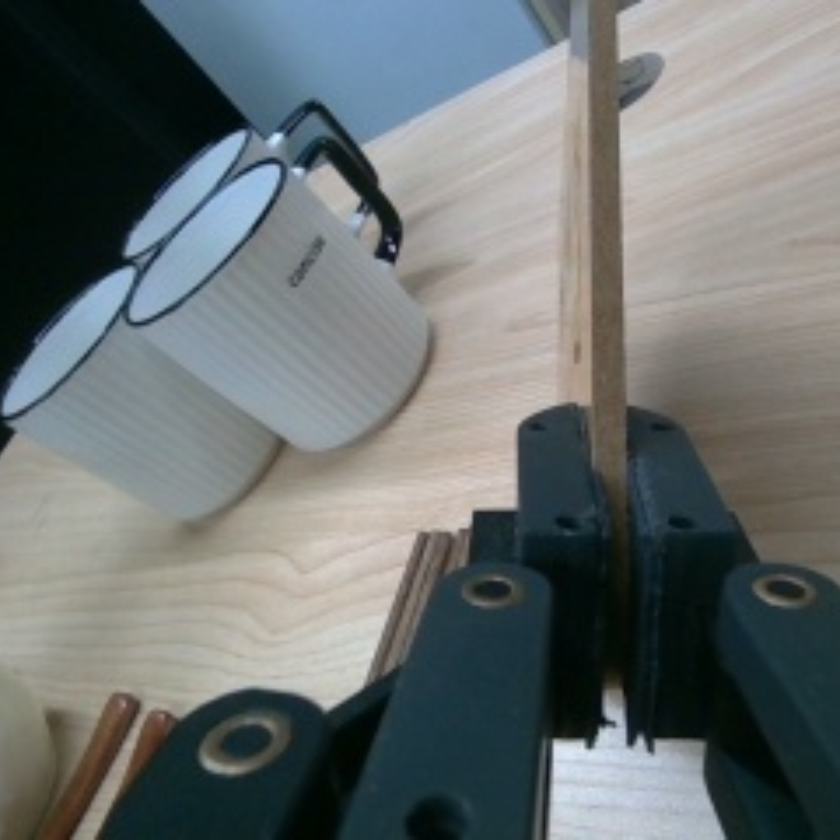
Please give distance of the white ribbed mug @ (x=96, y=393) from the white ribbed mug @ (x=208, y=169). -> Around 14.7 centimeters.
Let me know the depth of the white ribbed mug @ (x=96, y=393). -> Around 30.0 centimeters.
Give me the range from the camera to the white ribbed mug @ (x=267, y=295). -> Around 27.2 centimeters.
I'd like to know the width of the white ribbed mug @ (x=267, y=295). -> Around 12.1 centimeters.
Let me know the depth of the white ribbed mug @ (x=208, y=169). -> Around 38.7 centimeters.
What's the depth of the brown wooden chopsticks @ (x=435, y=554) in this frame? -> Around 25.7 centimeters.
